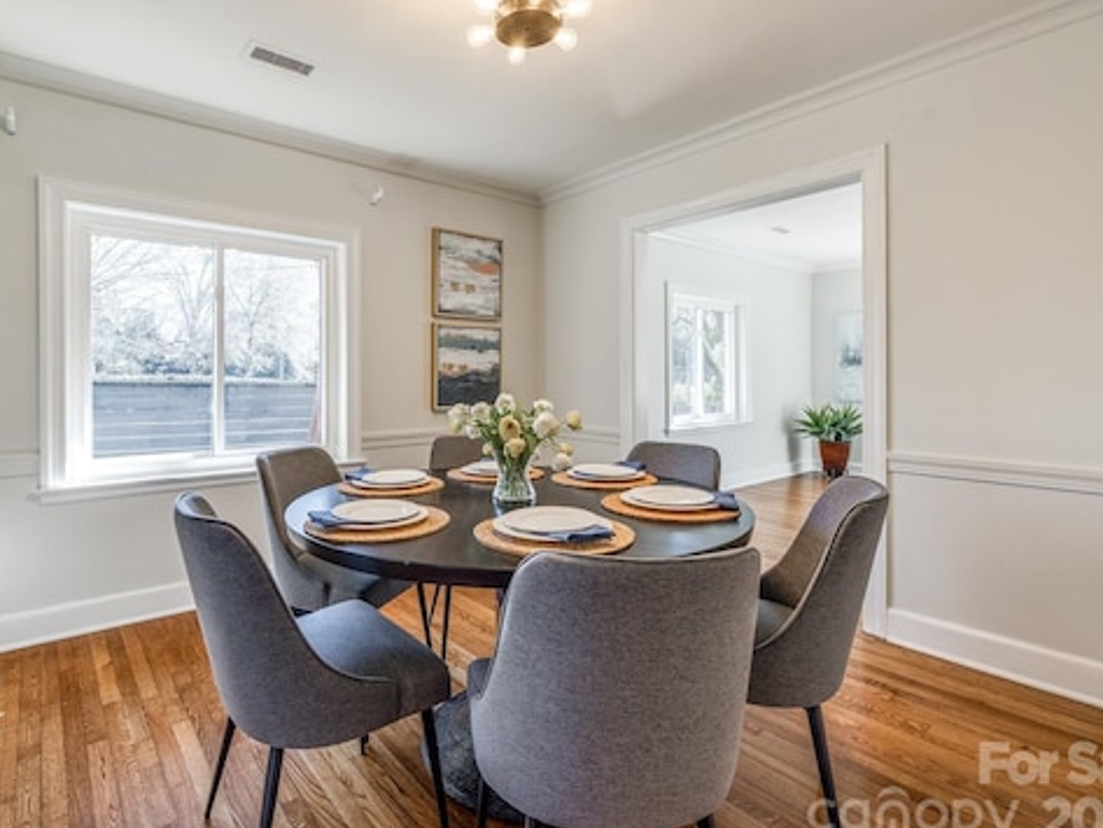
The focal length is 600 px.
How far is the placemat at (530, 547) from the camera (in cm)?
133.5
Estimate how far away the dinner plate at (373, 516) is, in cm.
154.5
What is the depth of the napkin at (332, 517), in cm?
149.9
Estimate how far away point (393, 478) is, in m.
2.030
